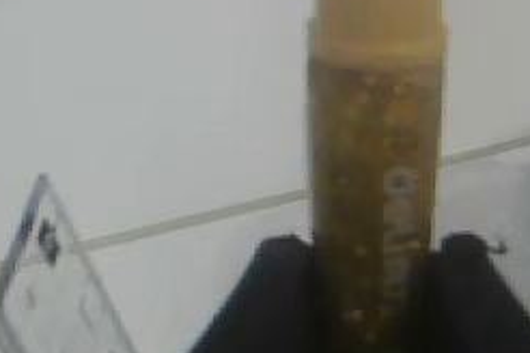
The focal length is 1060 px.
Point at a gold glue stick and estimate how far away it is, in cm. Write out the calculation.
Pixel: (380, 26)
Edges: (311, 145), (438, 152)
Size in the image = √((438 - 311)² + (152 - 145)²) = 127 px
True size ≈ 1.3 cm
Distance from the camera = focal length × true size / size in the image = 1060 × 1.3 / 127 = 10.9 cm
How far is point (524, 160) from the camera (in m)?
0.37
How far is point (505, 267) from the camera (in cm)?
32.7
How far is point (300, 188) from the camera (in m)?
0.34
